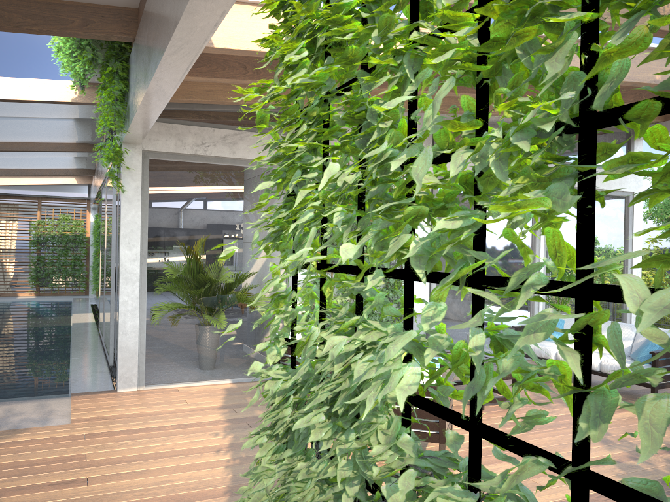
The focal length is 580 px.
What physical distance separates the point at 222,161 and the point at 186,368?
95.9 inches

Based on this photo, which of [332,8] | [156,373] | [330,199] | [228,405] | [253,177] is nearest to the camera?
[332,8]

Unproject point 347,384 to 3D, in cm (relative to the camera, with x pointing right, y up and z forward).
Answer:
(2, -25, 111)

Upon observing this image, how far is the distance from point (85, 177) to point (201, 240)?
12.3 m

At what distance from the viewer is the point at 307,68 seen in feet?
4.26

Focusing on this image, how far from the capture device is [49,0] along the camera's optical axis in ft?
15.7

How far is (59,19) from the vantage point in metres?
4.83

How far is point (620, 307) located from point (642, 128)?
996 centimetres

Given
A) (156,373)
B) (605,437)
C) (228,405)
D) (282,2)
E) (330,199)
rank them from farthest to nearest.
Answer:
(156,373) → (228,405) → (605,437) → (282,2) → (330,199)

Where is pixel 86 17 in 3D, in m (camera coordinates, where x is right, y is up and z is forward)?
(-2.11, 1.98, 4.91)

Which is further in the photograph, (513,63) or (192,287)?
(192,287)

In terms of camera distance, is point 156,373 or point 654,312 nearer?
point 654,312

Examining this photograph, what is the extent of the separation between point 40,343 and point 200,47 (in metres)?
8.25

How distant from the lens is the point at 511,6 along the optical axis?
0.79 meters

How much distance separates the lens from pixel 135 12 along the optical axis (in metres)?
5.07

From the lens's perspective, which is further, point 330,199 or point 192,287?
point 192,287

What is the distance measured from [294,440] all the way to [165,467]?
9.87 feet

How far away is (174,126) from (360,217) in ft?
18.9

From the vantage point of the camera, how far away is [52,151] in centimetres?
1105

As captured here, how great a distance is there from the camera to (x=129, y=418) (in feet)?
17.5

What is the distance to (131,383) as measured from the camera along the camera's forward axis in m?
6.36

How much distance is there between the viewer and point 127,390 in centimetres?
634

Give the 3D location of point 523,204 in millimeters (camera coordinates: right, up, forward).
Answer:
(194, 48, 599)
